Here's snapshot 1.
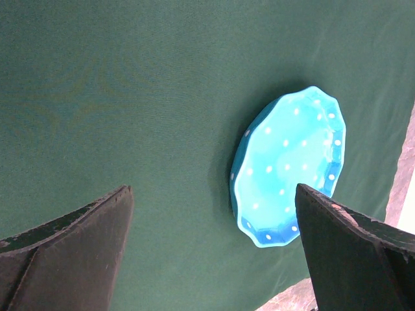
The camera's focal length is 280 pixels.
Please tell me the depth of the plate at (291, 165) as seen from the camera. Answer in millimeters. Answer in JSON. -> {"result_mm": 344}
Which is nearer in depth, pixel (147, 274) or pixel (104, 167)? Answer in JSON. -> {"result": "pixel (104, 167)"}
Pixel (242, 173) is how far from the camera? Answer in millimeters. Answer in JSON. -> {"result_mm": 291}
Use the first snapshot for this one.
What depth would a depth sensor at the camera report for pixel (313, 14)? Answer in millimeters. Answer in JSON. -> {"result_mm": 296}
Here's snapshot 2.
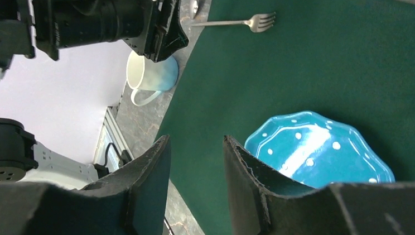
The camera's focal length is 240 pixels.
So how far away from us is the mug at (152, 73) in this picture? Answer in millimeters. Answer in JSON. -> {"result_mm": 493}
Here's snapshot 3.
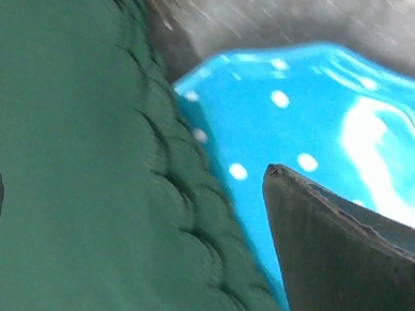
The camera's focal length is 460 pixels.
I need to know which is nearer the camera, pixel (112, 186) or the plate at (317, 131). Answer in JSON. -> {"result": "plate at (317, 131)"}
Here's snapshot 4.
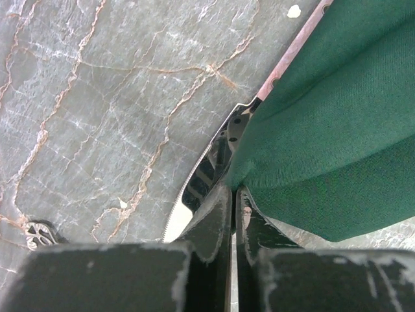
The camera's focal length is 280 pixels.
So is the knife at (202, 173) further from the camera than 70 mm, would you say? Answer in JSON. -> {"result": true}
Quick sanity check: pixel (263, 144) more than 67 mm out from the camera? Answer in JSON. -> {"result": true}
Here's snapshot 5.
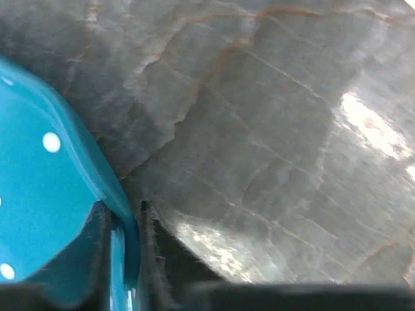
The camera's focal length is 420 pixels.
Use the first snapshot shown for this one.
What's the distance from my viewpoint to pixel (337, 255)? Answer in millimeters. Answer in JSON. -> {"result_mm": 96}
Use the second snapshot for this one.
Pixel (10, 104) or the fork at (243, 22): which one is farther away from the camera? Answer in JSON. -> {"result": "pixel (10, 104)"}
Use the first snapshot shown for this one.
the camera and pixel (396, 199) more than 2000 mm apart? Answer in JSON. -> {"result": false}
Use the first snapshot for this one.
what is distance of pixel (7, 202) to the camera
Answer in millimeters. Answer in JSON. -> {"result_mm": 187}
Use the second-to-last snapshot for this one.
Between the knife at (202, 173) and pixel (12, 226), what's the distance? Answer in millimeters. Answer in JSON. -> {"result_mm": 141}
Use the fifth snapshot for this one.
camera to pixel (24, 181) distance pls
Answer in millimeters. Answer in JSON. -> {"result_mm": 151}
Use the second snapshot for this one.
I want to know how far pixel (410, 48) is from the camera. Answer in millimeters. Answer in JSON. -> {"result_mm": 235}
